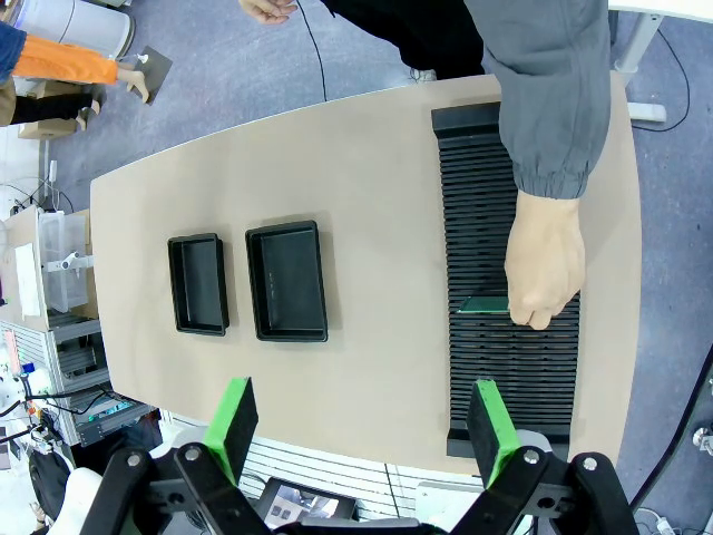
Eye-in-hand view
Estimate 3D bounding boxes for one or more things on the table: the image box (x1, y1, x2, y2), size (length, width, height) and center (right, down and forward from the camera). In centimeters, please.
- black plastic tray: [246, 221, 328, 342]; [19.0, 12.9, 2.2]; [-11.5, 2.5, 65.1] cm

